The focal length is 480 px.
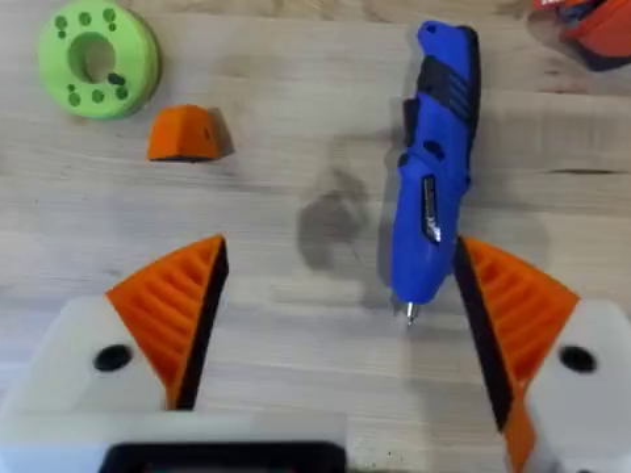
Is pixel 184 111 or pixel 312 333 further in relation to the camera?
pixel 312 333

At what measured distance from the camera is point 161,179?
0.399 m

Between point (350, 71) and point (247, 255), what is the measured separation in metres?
0.169

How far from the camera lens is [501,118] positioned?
36.3 centimetres

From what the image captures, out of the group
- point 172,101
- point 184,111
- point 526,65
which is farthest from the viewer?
point 172,101

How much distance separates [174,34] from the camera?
38.1cm

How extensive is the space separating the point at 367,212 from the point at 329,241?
39mm

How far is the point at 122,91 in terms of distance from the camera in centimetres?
37.3

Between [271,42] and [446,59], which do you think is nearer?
[446,59]

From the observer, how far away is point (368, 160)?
378mm

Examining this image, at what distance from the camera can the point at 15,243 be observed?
0.420 metres

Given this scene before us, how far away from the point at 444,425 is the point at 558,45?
0.317 metres

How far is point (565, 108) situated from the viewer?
35.7 centimetres

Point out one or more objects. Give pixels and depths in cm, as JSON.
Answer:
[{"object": "small orange wedge", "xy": [186, 134], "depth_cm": 32.0}, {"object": "blue screwdriver", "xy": [437, 171], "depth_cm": 33.4}]

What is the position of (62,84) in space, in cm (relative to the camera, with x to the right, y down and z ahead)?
(-19.3, -11.6, 37.5)

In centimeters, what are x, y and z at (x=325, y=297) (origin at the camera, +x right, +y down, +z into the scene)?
(0.8, 5.1, 39.8)

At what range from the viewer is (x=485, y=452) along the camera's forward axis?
0.403 meters

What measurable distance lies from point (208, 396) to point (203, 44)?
0.292m
